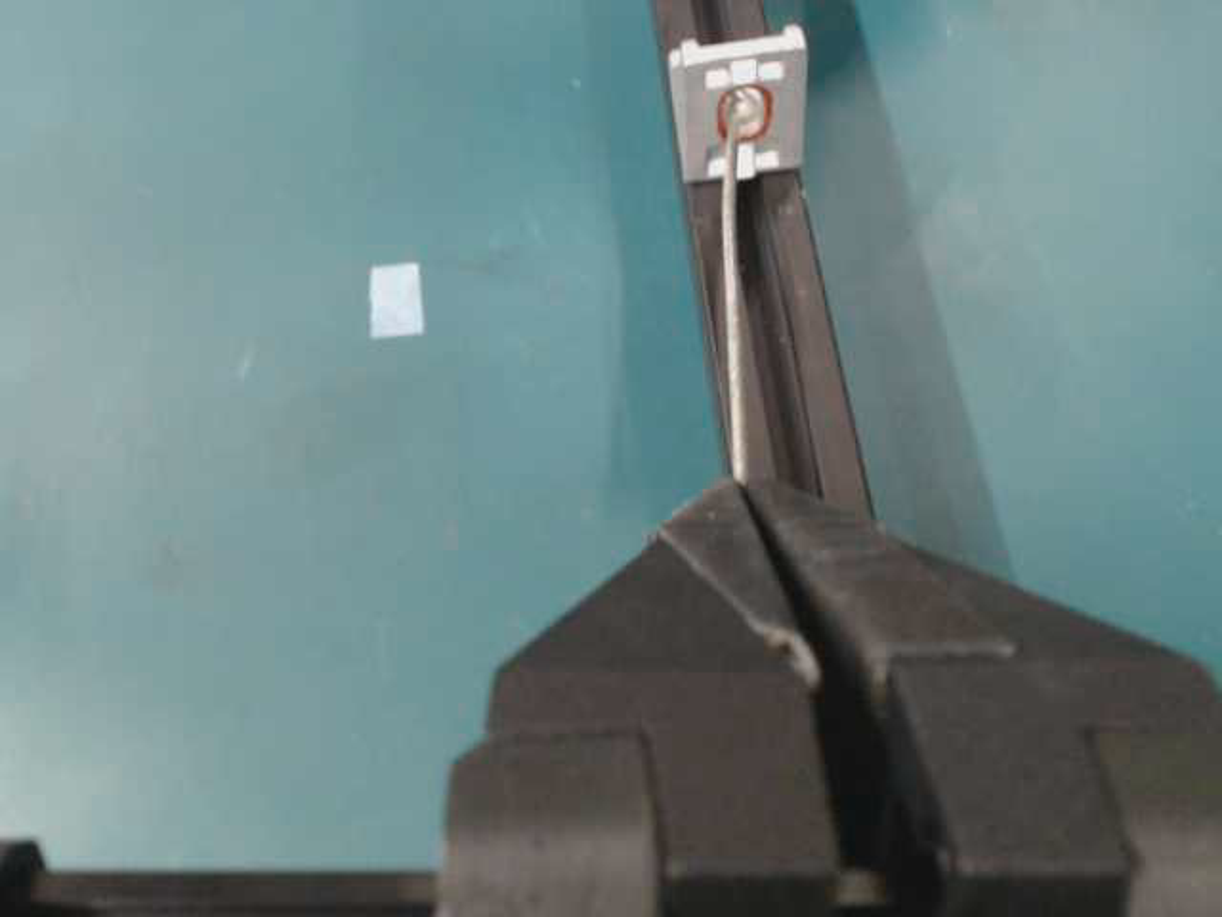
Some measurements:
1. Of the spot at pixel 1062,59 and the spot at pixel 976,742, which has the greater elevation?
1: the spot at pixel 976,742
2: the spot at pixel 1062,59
1
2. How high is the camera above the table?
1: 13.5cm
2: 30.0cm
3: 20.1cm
3
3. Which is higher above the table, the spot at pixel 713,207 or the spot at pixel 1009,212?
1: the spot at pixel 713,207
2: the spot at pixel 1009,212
1
